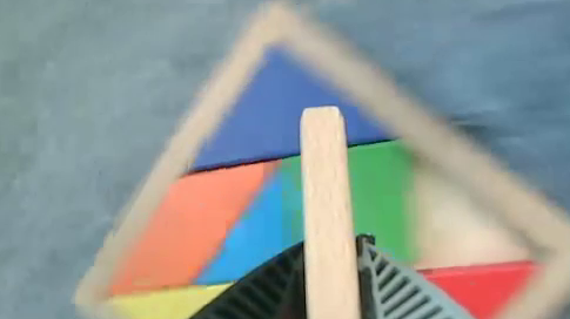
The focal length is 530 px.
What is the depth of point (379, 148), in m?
0.150
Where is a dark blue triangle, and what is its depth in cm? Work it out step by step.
Location: (261, 126)
Opposite edges: (273, 48), (291, 155)
Size in the image = √((291 − 273)² + (155 − 48)²) = 109 px
Physical size ≈ 3.3 cm
Depth = focal length × physical size / size in the image = 530 × 3.3 / 109 = 16.0 cm
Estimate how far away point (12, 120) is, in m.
0.203
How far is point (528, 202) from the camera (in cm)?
14.2
